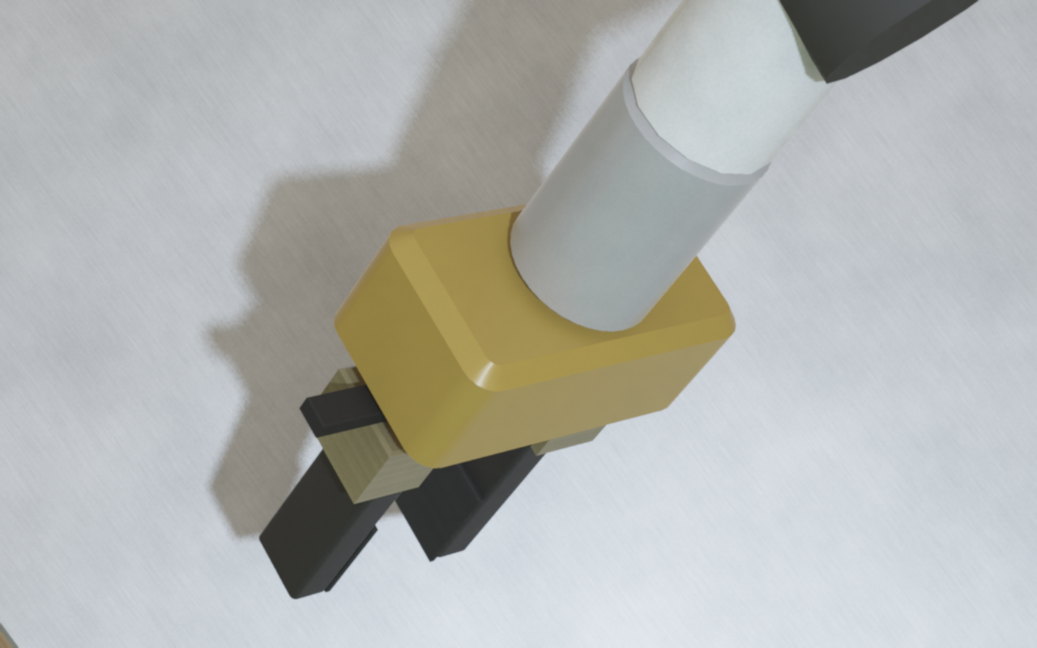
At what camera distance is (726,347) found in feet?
2.77

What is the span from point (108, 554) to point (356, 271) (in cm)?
13.3

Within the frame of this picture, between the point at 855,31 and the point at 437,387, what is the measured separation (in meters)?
0.15

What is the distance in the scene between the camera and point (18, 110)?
2.761ft

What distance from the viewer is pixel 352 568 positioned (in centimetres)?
82.5

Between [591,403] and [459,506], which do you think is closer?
[591,403]

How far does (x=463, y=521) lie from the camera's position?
711 mm

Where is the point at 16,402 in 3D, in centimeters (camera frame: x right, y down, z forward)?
(-17.8, 2.8, 82.7)

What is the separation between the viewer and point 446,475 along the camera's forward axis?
2.342 ft

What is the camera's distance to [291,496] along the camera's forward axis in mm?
683

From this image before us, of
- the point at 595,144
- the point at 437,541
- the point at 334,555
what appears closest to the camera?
the point at 595,144

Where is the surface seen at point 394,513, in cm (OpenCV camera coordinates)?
(-4.4, 6.7, 82.9)

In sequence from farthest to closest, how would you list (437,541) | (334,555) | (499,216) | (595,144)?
1. (437,541)
2. (334,555)
3. (499,216)
4. (595,144)

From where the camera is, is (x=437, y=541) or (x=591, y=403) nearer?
(x=591, y=403)

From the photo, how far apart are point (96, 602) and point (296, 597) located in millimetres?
152

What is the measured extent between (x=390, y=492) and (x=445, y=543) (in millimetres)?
75

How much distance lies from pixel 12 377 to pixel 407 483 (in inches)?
9.20

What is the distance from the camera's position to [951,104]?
0.86 metres

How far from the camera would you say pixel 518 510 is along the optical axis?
2.727 feet

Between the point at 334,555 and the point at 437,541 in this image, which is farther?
the point at 437,541

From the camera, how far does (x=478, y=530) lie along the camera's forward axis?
72.6 cm

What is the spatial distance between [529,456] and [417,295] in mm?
109

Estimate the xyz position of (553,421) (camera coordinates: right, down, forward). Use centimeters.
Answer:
(1.0, 2.6, 63.1)
